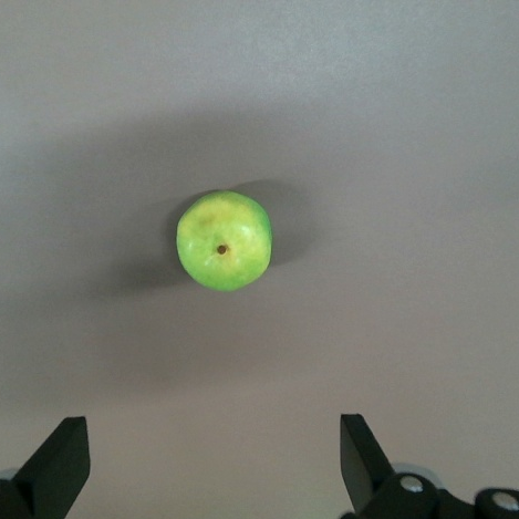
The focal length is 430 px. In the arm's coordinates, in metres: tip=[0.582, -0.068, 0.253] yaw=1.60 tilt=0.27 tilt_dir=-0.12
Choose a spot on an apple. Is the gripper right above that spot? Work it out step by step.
Apple: pixel (224, 239)
Where the gripper would land: (235, 255)
Gap right in the image ≈ -0.009 m
Gap up in the image ≈ 0.013 m
Image right, in the arm's axes = (cos(yaw), sin(yaw)) = (cos(1.60), sin(1.60)) = (-0.029, 1.000)
Image up, in the arm's axes = (-sin(yaw), cos(yaw)) = (-1.000, -0.029)
Move = gap right × image right + gap up × image up = -0.009 × (-0.029, 1.000) + 0.013 × (-1.000, -0.029) = (-0.013, -0.009) m
Target = tip + move = (0.582, -0.068) + (-0.013, -0.009) = (0.569, -0.077) m
Distance to move = √((-0.013)² + (-0.009)²) = 0.016 m
Lined up (within 0.02 m)? 0.016 < 0.02, so yes
